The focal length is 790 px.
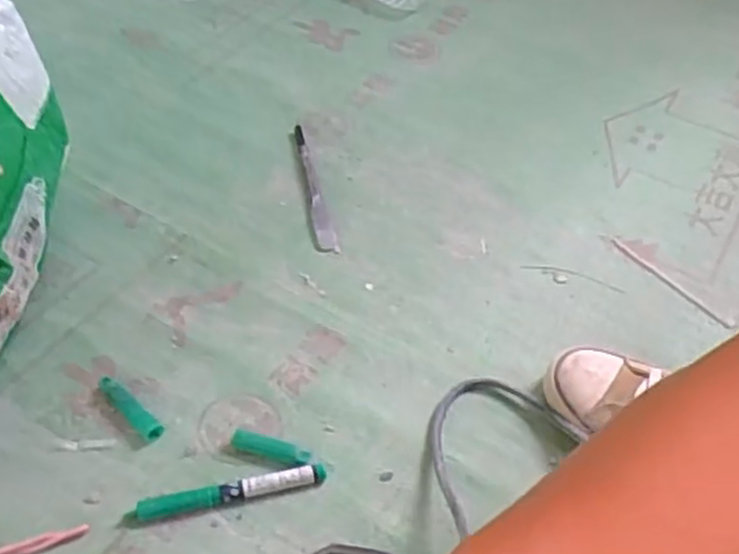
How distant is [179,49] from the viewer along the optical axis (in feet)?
3.409

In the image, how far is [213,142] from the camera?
90.7 cm

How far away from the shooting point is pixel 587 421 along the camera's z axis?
649 millimetres

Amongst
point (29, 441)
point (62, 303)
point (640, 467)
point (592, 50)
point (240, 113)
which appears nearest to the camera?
point (640, 467)

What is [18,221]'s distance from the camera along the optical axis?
73.1 cm

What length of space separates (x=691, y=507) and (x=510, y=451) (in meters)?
0.371

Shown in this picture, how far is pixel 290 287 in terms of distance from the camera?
776 millimetres

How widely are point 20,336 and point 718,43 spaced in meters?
0.942

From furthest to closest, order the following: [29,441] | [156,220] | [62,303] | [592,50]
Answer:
[592,50] > [156,220] > [62,303] > [29,441]

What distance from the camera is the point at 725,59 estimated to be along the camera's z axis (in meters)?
1.054

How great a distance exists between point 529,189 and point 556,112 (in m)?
0.157

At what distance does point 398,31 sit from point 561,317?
511 millimetres

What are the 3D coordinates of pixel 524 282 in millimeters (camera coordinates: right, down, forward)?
(156, 6, 794)

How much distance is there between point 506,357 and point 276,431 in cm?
22.2

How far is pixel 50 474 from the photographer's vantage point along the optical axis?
0.638 meters

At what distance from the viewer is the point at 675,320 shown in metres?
0.765

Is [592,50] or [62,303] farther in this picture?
[592,50]

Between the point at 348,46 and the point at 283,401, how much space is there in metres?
0.564

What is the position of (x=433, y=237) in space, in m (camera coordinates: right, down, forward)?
(0.067, -0.042, 0.831)

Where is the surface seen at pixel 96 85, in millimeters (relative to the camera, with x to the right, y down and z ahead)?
(-345, -242, 997)

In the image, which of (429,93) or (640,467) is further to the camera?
(429,93)

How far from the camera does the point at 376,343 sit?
0.740 metres

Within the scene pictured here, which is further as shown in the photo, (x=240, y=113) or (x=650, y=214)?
(x=240, y=113)
